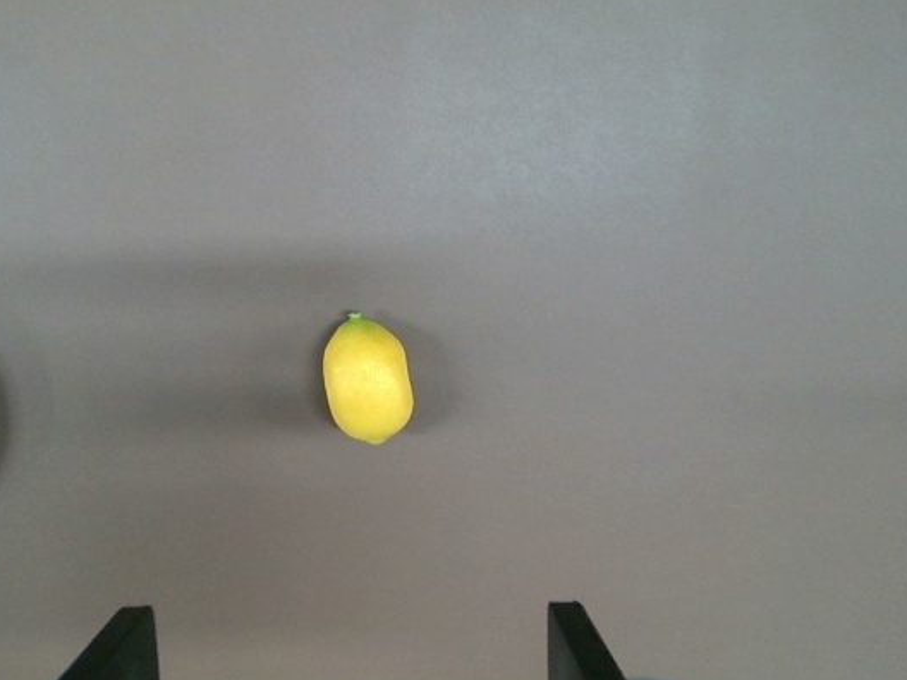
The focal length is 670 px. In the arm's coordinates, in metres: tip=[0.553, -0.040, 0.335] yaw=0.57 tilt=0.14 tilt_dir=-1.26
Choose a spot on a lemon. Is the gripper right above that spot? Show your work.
Lemon: at (368, 388)
Spot straight below the gripper: (391, 350)
Gap right in the image ≈ -0.016 m
Gap up in the image ≈ -0.023 m
Image right, in the arm's axes = (cos(yaw), sin(yaw)) = (cos(0.57), sin(0.57)) = (0.842, 0.540)
Image up, in the arm's axes = (-sin(yaw), cos(yaw)) = (-0.540, 0.842)
Move = gap right · image right + gap up · image up = -0.016 · (0.842, 0.540) + (-0.023) · (-0.540, 0.842) = (-0.001, -0.028) m
Target = tip + move = (0.553, -0.040) + (-0.001, -0.028) = (0.552, -0.068) m
Length of the move = √((-0.001)² + (-0.028)²) = 0.028 m
Lined up (within 0.02 m)? 0.028 ≥ 0.02, so no
